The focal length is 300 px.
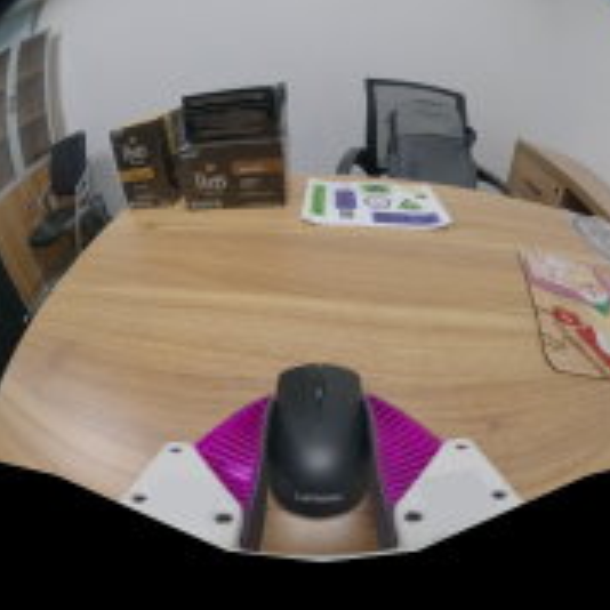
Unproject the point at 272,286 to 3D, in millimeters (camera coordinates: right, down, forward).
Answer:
(-32, -18, 288)

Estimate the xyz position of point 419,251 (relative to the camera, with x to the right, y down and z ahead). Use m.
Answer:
(0.131, -0.060, 0.323)

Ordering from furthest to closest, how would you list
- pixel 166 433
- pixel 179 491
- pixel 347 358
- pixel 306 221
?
pixel 306 221, pixel 347 358, pixel 166 433, pixel 179 491

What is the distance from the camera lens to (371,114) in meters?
0.937

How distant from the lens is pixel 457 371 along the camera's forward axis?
21.4cm

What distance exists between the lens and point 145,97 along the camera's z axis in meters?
1.247

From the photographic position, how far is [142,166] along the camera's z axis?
1.207 ft

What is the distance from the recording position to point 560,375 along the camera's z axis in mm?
194

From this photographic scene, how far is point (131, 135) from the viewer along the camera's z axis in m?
0.328

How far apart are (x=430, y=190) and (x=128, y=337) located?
46.7 cm

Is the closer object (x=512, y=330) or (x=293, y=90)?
(x=512, y=330)

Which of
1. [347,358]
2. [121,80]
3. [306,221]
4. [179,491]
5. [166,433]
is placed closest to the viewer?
[179,491]

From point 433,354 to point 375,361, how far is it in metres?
0.050

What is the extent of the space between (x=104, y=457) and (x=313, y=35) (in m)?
1.646

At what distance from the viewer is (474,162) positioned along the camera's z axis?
876mm

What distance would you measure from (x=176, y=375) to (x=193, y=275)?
0.397ft

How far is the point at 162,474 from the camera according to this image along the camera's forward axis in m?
0.082

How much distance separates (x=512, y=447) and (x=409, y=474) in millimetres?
147

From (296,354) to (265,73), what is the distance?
1535 mm

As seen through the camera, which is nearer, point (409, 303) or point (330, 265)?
point (409, 303)

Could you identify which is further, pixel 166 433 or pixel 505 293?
pixel 505 293

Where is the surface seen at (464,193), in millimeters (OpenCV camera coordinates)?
(271, -189, 436)

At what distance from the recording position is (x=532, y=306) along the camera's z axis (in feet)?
0.835
